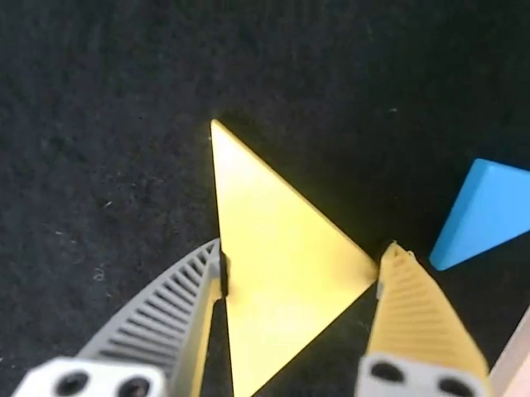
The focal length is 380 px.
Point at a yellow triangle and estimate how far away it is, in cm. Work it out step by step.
Location: (296, 270)
Endpoints: (227, 259), (359, 247)
Apparent span = sqrt((359 - 227)^2 + (259 - 247)^2) = 133 px
Real span ≈ 3.8 cm
Depth = focal length * real span / apparent span = 380 * 3.8 / 133 = 10.9 cm
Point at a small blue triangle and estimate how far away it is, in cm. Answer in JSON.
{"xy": [490, 212], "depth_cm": 10.2}
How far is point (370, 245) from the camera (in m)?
0.114
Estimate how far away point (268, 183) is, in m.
0.101
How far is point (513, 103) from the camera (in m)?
0.100
